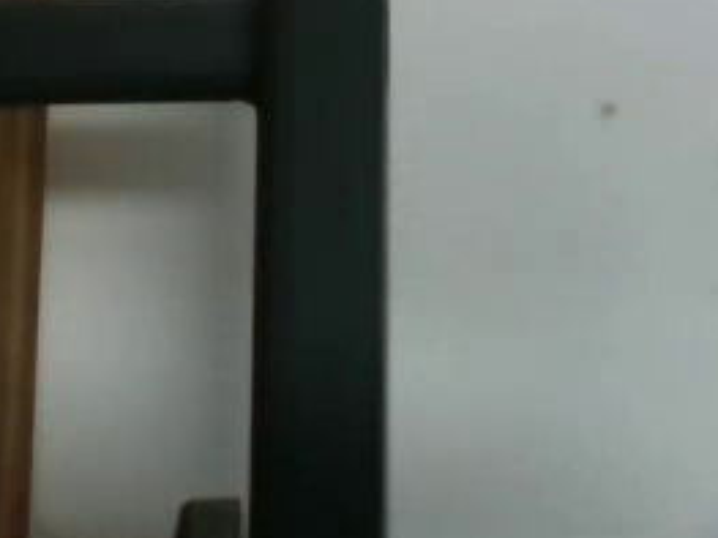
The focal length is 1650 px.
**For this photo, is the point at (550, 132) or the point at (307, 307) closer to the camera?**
point at (307, 307)

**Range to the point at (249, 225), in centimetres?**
24.4

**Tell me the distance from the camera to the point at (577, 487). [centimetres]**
22.9

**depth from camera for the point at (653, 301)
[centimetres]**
23.6

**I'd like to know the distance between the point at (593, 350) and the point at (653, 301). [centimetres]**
1.1

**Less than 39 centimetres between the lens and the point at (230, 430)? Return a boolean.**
true

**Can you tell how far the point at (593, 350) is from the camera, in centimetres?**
23.4

